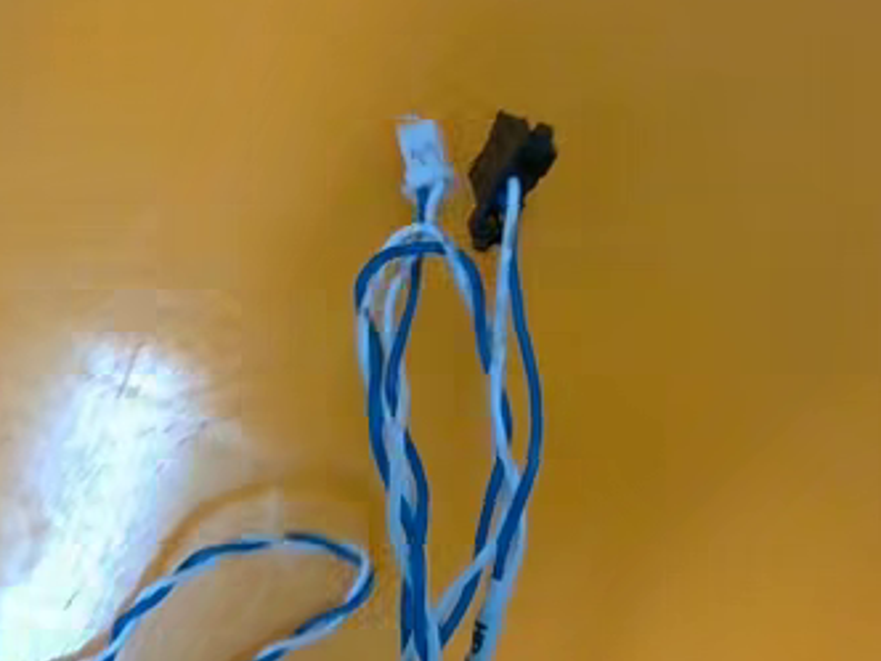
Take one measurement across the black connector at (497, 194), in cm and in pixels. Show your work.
Real size ≈ 1.5 cm
Edge pixels: (473, 243), (532, 124)
Size in the image = √((532 - 473)² + (243 - 124)²) = 133 px
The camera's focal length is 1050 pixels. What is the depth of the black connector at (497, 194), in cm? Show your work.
Depth = focal length · real size / size in the image = 1050 · 1.5 / 133 = 11.8 cm
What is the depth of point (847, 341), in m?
0.128
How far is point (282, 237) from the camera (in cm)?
12.6
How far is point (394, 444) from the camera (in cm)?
13.4
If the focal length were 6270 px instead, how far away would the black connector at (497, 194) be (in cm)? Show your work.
Depth = focal length · real size / size in the image = 6270 · 1.5 / 133 = 70.7 cm
